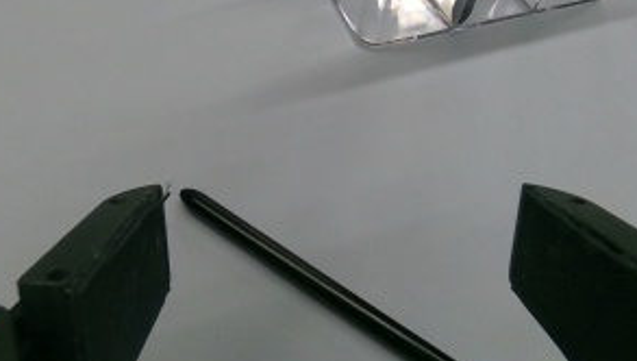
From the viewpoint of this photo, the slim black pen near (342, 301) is 14.0 centimeters away.
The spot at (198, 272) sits 14.5 centimeters from the camera.
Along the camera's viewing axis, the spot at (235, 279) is 14.5 centimeters out.
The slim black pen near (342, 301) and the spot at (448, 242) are 4.3 centimeters apart.
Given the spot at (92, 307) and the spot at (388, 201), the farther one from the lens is the spot at (388, 201).
